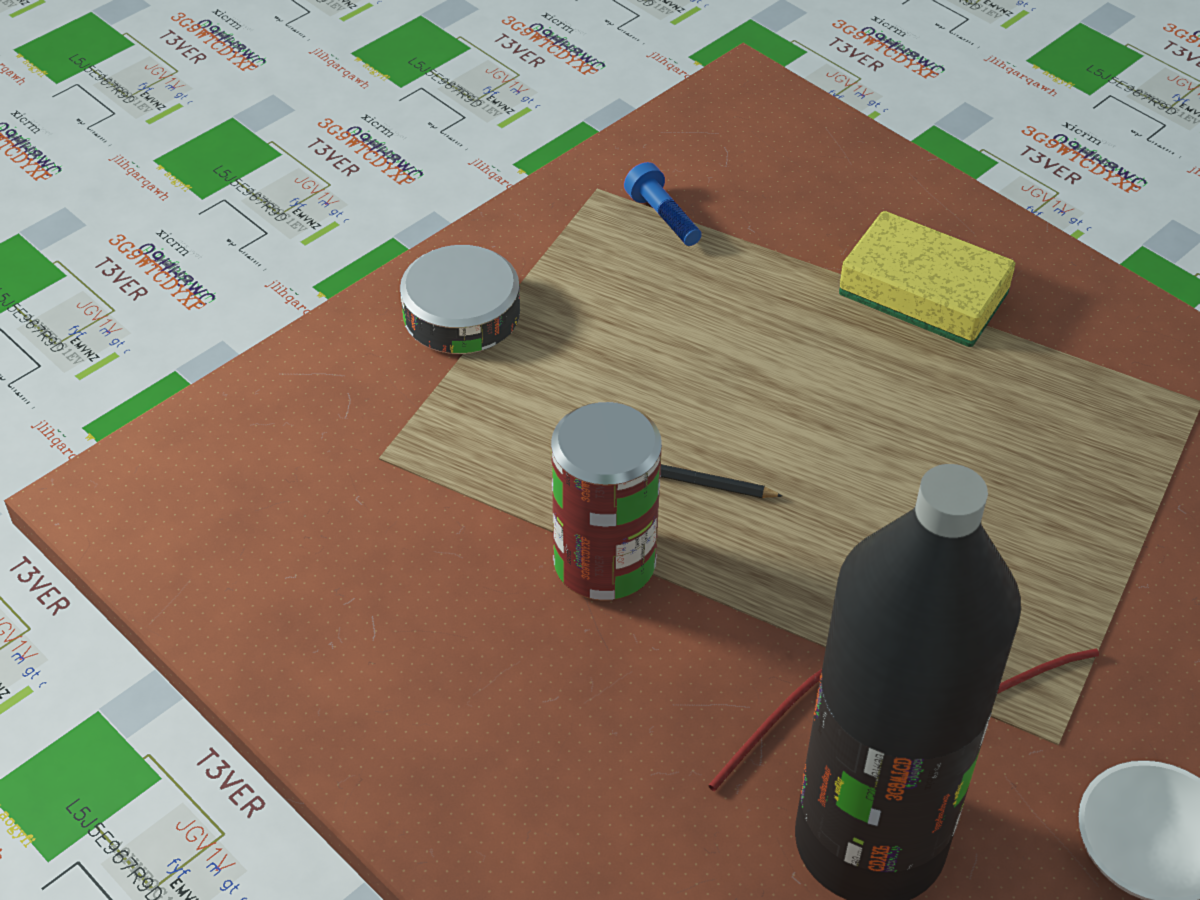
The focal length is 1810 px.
Input: How much is the distance from the bolt seen at (652, 192) to the can seen at (460, 299)?
A: 0.10 m
B: 0.68 m
C: 0.19 m
D: 0.36 m
Output: C: 0.19 m
Input: How much is the distance from the bottle seen at (906, 693) to the sponge seen at (926, 278)?
A: 0.92 m
B: 0.29 m
C: 0.51 m
D: 0.16 m
Output: C: 0.51 m
Input: How much is the distance from the spot at (455, 331) to the spot at (891, 245)?
A: 0.16 m
B: 0.33 m
Output: B: 0.33 m
Input: How much is the distance from the spot at (137, 689) to the spot at (633, 479)?
A: 1.98 m
B: 1.26 m
Output: B: 1.26 m
Input: How much is the distance from the spot at (1163, 616) to the spot at (957, 890)?
A: 0.25 m
B: 0.10 m
C: 0.16 m
D: 0.06 m
Output: A: 0.25 m
Input: Is the distance from the camera to the can seen at (460, 299) greater than the distance to the bottle seen at (906, 693)?
A: Yes
B: No
Output: A: Yes
